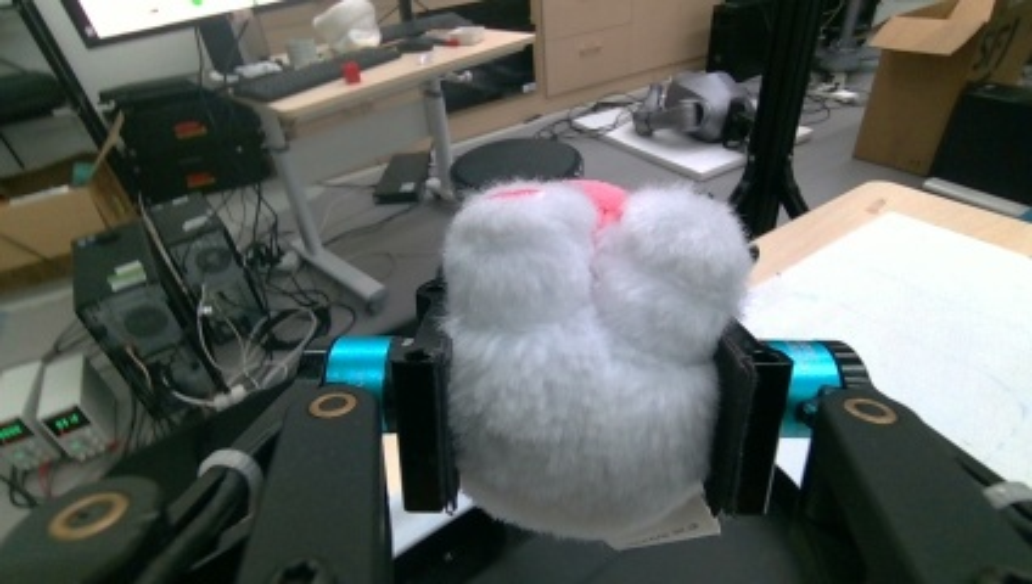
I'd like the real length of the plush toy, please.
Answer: About 5.8 centimeters.
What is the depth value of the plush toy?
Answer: About 7.7 centimeters.
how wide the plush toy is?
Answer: About 4.1 centimeters.
